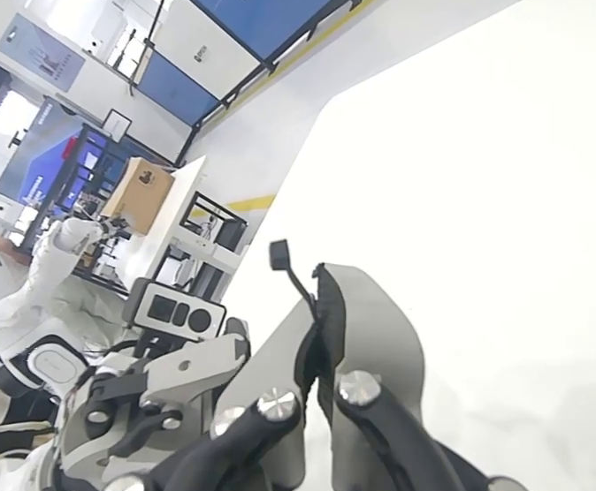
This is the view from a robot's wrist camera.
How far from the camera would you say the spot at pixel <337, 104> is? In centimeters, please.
The camera is 62.8 cm from the spot at pixel <337, 104>.
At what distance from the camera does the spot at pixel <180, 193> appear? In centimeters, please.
Approximately 160.4 cm.
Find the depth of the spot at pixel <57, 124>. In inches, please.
Around 190.8 in.
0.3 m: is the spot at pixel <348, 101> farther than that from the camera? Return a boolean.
True
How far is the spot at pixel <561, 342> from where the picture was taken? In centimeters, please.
Its depth is about 20.2 cm.
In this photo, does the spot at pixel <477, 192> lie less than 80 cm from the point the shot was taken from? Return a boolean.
True
